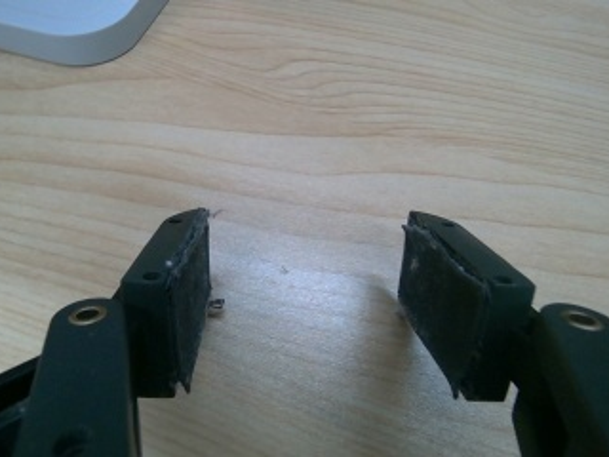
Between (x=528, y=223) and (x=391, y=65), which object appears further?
(x=391, y=65)

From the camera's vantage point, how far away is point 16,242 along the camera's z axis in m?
0.106

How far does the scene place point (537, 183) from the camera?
5.50 inches

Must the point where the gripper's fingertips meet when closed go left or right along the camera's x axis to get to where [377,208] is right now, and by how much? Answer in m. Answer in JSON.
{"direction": "right", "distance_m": 0.022}

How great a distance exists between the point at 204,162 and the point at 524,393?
0.100 meters

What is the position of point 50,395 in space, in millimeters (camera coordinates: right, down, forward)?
(-31, 20, 48)

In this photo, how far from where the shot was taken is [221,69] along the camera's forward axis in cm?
15.0

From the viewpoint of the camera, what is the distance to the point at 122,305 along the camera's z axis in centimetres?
6.5

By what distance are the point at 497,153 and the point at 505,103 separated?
26 mm

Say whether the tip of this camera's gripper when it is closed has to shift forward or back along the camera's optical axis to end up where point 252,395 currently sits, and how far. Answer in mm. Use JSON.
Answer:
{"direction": "back", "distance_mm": 17}

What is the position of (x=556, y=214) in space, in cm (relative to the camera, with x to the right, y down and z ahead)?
(7.8, -0.4, 13.4)

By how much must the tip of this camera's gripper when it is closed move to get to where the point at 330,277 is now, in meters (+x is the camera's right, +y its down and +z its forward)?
(0.007, 0.005, 0.001)

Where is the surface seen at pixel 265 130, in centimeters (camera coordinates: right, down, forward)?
(-1.3, -3.3, 13.7)

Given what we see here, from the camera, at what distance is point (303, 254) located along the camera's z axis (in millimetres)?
116

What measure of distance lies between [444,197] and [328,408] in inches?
2.88

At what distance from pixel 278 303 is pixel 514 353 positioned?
55 millimetres

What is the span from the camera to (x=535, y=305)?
0.116 meters

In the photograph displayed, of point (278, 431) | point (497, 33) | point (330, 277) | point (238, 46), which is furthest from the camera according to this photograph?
point (497, 33)

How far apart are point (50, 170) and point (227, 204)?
0.055 metres

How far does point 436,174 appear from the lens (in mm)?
137

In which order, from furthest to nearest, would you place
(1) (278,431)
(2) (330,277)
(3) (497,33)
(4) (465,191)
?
(3) (497,33) > (4) (465,191) > (2) (330,277) > (1) (278,431)

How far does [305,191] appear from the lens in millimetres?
127

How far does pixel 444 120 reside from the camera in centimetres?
15.0

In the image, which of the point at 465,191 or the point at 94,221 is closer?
the point at 94,221

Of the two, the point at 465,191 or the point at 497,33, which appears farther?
the point at 497,33

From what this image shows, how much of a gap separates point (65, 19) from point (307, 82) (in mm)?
88

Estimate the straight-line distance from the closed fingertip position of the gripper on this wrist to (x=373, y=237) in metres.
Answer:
0.023
